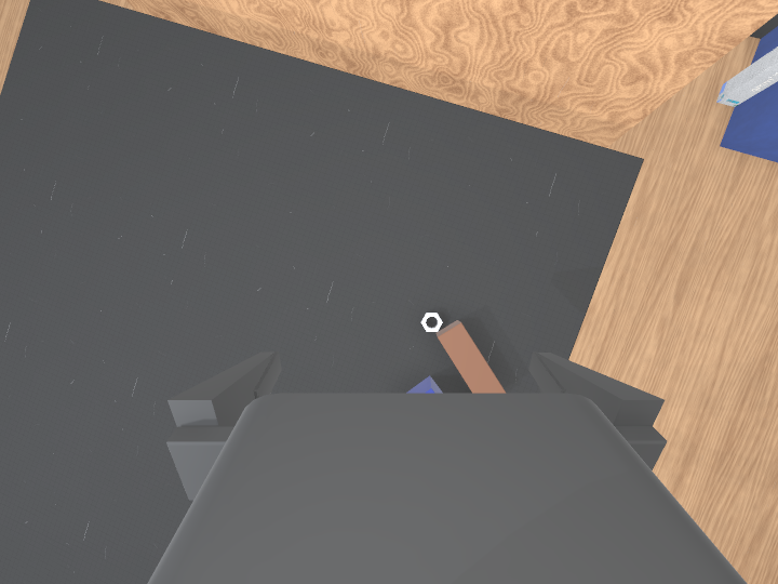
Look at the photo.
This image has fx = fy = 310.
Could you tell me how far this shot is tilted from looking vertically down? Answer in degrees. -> 6 degrees
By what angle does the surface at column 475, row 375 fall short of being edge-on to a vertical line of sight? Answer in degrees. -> 90 degrees
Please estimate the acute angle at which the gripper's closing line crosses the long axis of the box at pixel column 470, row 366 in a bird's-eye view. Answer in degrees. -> 58 degrees
